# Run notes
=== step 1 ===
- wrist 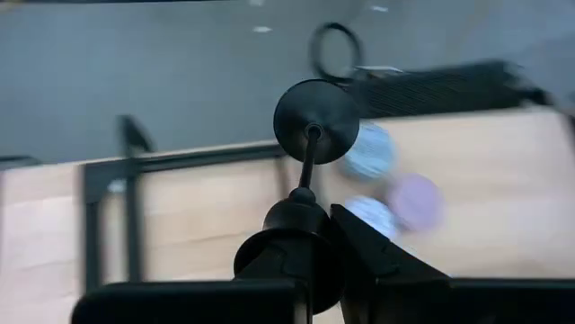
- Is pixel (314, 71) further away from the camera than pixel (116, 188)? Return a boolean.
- true
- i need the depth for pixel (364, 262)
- around 0.07 m
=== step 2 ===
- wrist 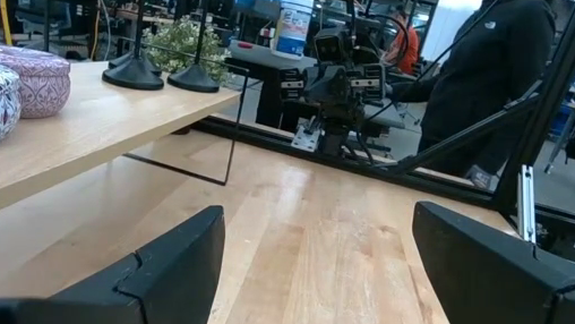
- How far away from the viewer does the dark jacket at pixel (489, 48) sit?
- around 0.97 m
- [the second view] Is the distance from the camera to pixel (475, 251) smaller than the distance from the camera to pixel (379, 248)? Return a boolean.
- true
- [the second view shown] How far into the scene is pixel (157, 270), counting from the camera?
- around 0.07 m
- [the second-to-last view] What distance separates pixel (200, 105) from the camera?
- around 1.37 m
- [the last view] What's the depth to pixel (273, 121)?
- around 1.13 m
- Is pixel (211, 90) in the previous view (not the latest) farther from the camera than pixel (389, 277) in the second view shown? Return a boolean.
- true
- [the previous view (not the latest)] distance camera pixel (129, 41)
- around 1.40 m
